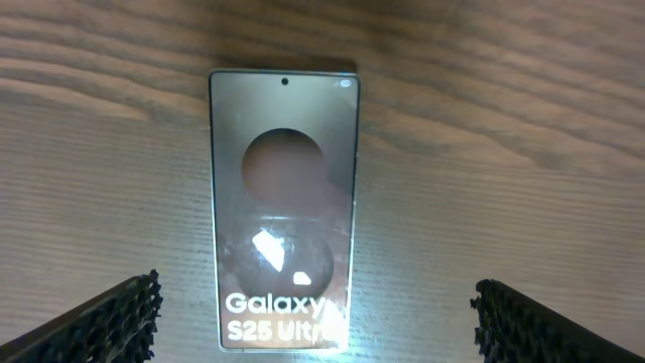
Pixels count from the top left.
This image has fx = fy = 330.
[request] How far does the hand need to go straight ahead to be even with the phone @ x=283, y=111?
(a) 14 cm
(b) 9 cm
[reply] (b) 9 cm
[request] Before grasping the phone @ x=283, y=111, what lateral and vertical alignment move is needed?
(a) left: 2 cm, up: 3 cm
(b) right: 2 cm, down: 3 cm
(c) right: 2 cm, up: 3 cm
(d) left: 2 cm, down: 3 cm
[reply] (a) left: 2 cm, up: 3 cm
